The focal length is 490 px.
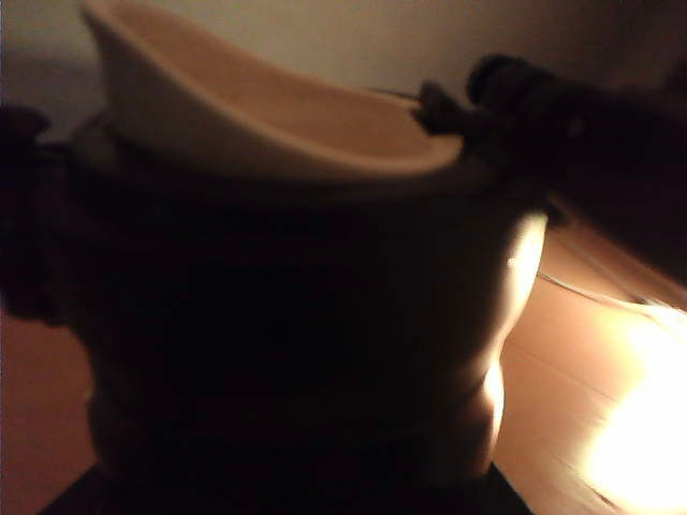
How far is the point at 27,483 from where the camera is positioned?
345 mm

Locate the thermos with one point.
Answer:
[301,322]

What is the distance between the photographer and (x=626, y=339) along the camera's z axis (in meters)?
1.14

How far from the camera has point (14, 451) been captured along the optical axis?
35.9 cm

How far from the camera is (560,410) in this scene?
747 mm

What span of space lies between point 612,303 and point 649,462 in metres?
0.67

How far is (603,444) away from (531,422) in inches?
4.99

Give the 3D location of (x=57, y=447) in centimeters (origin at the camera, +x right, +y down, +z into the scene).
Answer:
(-22.4, 14.7, 37.5)

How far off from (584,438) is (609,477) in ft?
0.22

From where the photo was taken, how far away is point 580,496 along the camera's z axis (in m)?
0.60

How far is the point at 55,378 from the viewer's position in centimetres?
42.6

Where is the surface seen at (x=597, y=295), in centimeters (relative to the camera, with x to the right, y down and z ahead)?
(66.2, 10.6, 131.1)

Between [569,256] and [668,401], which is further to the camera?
[569,256]

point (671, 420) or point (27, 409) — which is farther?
point (671, 420)

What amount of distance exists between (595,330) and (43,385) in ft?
3.46

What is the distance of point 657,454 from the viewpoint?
0.76 m

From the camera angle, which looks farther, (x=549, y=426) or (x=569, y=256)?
(x=569, y=256)

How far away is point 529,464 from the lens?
1.998 ft
